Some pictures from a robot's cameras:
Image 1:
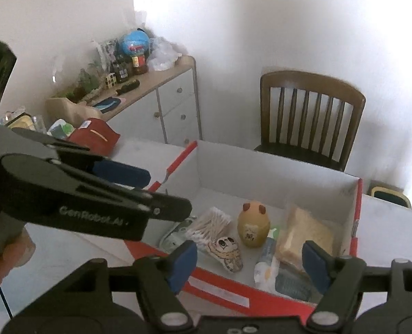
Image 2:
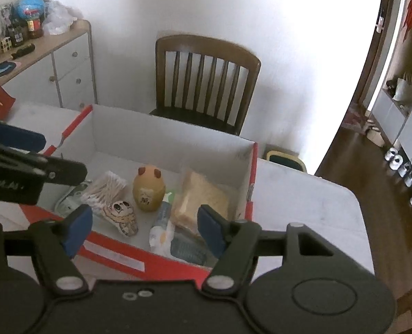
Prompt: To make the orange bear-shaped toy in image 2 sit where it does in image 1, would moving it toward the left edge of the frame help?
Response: no

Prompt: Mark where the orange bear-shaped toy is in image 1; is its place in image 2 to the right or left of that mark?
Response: left

